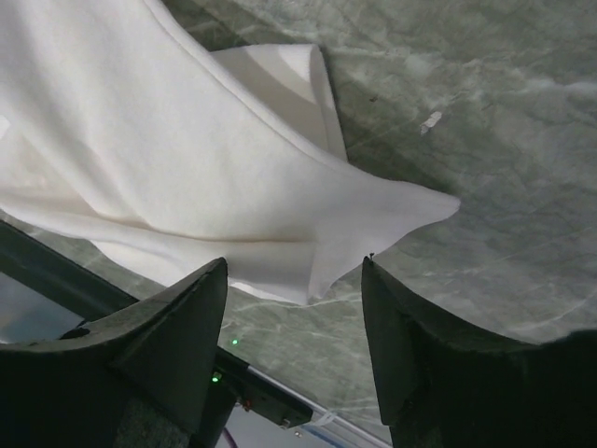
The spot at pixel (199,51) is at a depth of 11 centimeters.
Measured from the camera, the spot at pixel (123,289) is 32 centimeters away.
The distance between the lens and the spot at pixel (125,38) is 13 centimeters.
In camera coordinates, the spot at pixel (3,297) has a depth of 46 centimeters.
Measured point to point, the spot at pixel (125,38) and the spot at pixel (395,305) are 12 centimeters apart.
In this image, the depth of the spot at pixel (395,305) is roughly 9 centimeters.
